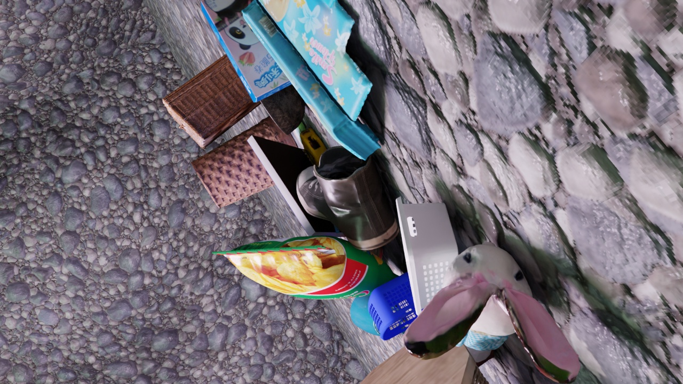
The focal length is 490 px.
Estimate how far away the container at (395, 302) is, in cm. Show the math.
Edges: (381, 285), (403, 332)
Physical span ≈ 7.9 cm
Span in pixels = √((403 − 381)² + (332 − 285)²) = 52 px
Depth = focal length × physical span / span in pixels = 490 × 7.9 / 52 = 74.4 cm
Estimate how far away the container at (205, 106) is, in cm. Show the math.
Edges: (180, 126), (242, 82)
Physical span ≈ 16.3 cm
Span in pixels = √((242 − 180)² + (126 − 82)²) = 76 px
Depth = focal length × physical span / span in pixels = 490 × 16.3 / 76 = 105.1 cm
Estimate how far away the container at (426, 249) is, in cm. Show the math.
Edges: (398, 197), (420, 313)
Physical span ≈ 12.7 cm
Span in pixels = √((420 − 398)² + (313 − 197)²) = 118 px
Depth = focal length × physical span / span in pixels = 490 × 12.7 / 118 = 52.7 cm
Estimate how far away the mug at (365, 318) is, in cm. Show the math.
Edges: (363, 296), (374, 335)
Physical span ≈ 8.5 cm
Span in pixels = √((374 − 363)² + (335 − 296)²) = 41 px
Depth = focal length × physical span / span in pixels = 490 × 8.5 / 41 = 101.6 cm
